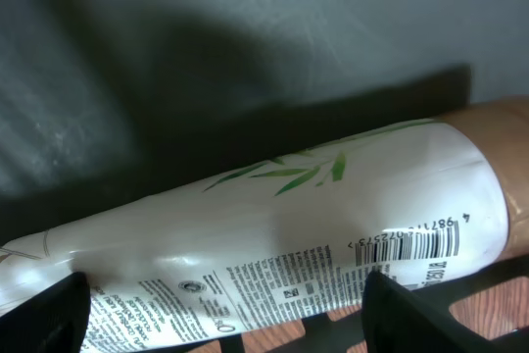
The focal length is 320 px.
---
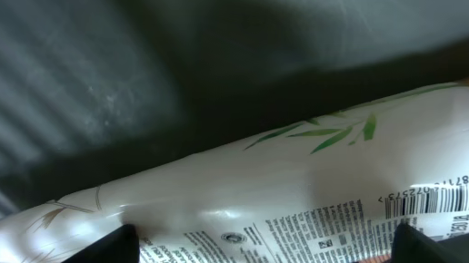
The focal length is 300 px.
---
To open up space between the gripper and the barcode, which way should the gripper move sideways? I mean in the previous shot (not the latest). Left.
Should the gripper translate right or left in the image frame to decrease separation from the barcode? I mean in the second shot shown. Right.
